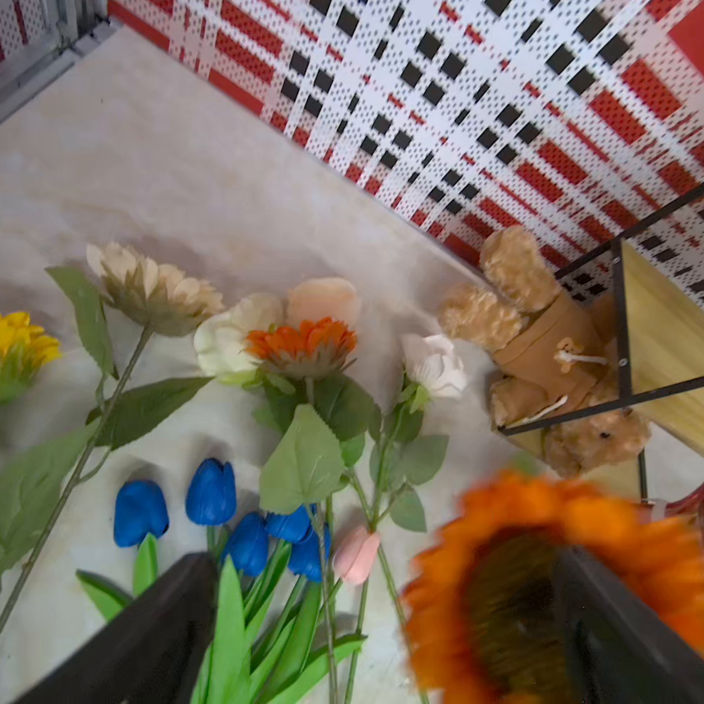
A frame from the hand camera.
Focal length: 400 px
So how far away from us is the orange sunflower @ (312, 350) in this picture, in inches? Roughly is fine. 12 in
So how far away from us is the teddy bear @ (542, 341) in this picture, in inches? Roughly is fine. 18 in
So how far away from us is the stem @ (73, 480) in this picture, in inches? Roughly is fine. 10 in
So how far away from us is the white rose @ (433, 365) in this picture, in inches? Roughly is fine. 16 in
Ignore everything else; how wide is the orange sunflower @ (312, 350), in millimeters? 41 mm
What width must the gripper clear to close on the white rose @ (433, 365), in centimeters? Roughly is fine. 6 cm
